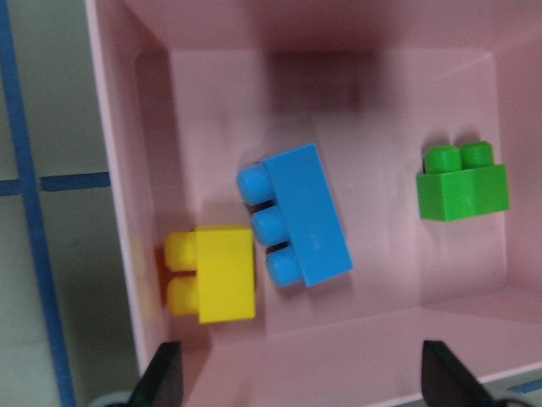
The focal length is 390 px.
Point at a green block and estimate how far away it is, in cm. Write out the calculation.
Pixel: (454, 192)
Endpoints: (457, 149), (466, 217)
Span in the image = √((466 - 457)² + (217 - 149)²) = 69 px
Physical span ≈ 5.4 cm
Depth = focal length · physical span / span in the image = 390 · 5.4 / 69 = 30.5 cm
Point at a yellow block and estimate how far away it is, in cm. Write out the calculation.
Pixel: (223, 249)
Endpoints: (208, 227), (212, 321)
Span in the image = √((212 - 208)² + (321 - 227)²) = 94 px
Physical span ≈ 6.3 cm
Depth = focal length · physical span / span in the image = 390 · 6.3 / 94 = 26.1 cm
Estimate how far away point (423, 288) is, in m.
0.341
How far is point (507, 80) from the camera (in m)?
0.328
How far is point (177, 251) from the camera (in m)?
0.262
